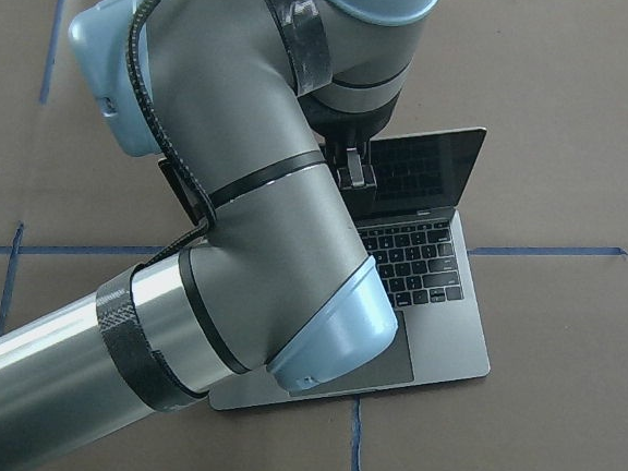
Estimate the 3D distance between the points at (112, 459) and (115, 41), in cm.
54.6
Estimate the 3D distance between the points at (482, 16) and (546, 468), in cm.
61.2
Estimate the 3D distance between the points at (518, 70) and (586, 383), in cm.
42.5
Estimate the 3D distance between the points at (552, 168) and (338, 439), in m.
0.428
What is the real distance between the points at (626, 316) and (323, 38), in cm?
59.2
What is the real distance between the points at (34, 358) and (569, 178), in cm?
71.4
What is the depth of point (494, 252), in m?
0.897
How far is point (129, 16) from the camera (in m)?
0.362
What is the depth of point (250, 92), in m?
0.371
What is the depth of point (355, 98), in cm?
48.0
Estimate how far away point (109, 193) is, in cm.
92.4
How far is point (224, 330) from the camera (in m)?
0.387
